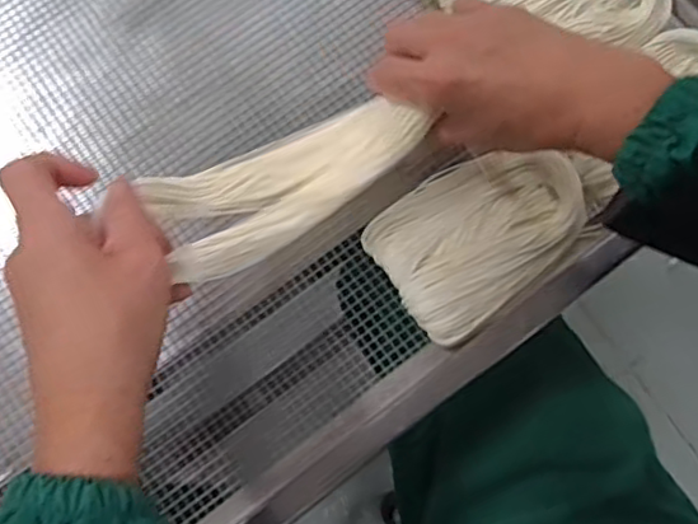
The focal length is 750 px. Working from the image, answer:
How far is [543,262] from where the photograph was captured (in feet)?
1.551

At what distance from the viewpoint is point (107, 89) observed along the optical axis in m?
0.517

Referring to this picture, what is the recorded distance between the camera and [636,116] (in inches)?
14.19

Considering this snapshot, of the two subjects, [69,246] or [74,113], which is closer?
[69,246]

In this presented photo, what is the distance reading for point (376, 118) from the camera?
0.456 m

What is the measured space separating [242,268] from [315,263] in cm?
4.7

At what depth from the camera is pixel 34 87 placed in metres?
0.524

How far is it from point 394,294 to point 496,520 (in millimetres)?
148

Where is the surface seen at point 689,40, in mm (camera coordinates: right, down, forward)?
(232, -151, 501)

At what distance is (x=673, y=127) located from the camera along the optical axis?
34.8 cm

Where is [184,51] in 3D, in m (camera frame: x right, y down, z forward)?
(-0.115, -0.148, 0.523)

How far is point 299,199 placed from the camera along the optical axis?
45.6 centimetres

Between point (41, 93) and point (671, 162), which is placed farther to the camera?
point (41, 93)

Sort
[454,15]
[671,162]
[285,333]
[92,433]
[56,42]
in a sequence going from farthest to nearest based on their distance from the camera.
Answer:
1. [56,42]
2. [285,333]
3. [454,15]
4. [671,162]
5. [92,433]

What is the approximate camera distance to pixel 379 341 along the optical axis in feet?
1.562

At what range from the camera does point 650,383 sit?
1.134 meters

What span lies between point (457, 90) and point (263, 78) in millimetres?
167

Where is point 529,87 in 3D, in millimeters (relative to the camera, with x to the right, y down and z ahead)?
(94, -91, 386)

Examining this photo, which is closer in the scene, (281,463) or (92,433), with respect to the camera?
(92,433)

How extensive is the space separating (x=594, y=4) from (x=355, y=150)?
0.208 meters

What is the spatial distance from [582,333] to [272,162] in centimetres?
84.9

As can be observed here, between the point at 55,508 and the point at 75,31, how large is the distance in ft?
1.184

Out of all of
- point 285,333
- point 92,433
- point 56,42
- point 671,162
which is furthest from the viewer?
point 56,42
